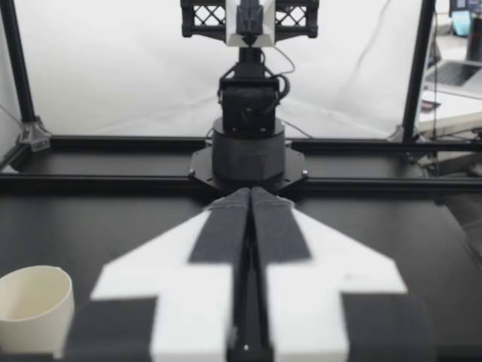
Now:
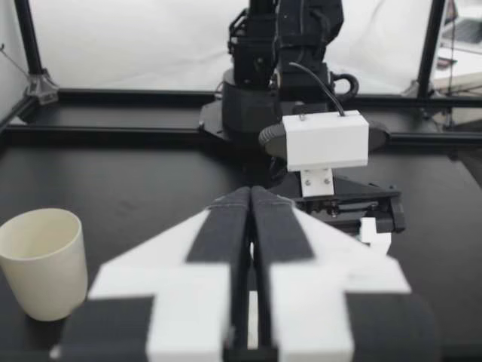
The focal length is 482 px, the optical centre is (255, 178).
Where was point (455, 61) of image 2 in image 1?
[438, 104]
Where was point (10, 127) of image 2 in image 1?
[2, 176]
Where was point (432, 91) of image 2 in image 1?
[417, 136]
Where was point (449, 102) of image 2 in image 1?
[434, 146]
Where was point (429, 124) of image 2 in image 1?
[415, 168]
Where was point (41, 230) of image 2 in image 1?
[30, 287]
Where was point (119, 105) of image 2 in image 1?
[110, 152]
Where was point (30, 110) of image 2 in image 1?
[22, 158]
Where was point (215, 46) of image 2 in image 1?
[207, 91]
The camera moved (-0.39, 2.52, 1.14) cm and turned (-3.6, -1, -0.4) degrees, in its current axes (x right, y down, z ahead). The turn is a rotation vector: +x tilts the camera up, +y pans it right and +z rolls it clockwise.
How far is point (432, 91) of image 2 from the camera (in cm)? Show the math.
Same point in image 1: (417, 136)
Lens distortion: small
With the camera's turn undone = (417, 136) rotated by (3.6, 1, 0.4) degrees = (428, 106)
Shift in y = 106 − 91 = 15 px
Pixels from centre = 106 − 178 = -72 px
Depth = (focal length × move down − pixels from centre × move ahead) ÷ shift = (482 × 2.52 − (-72) × 1.14) ÷ 15 = (1214.64 − (-82.08)) ÷ 15 = 1296.72 ÷ 15 = 86.4 cm
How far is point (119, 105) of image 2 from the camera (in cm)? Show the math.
Same point in image 1: (110, 152)
Lens distortion: small
With the camera's turn undone = (110, 152) rotated by (3.6, 1, 0.4) degrees = (119, 121)
Shift in y = 121 − 105 = 16 px
Pixels from centre = 121 − 178 = -57 px
Depth = (focal length × move down − pixels from centre × move ahead) ÷ shift = (482 × 2.52 − (-57) × 1.14) ÷ 16 = (1214.64 − (-64.98)) ÷ 16 = 1279.62 ÷ 16 = 80.0 cm
